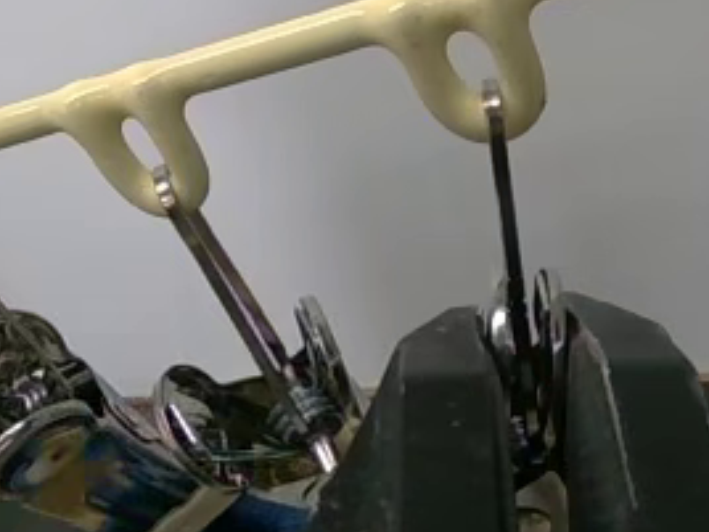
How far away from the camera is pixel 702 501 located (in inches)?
2.70

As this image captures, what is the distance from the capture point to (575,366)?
0.09 metres

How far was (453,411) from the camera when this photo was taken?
0.08 metres

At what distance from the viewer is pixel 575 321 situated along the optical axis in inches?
3.59

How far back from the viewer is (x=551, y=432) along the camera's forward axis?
0.09m

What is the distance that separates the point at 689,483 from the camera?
70 mm

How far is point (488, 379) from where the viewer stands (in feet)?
0.27
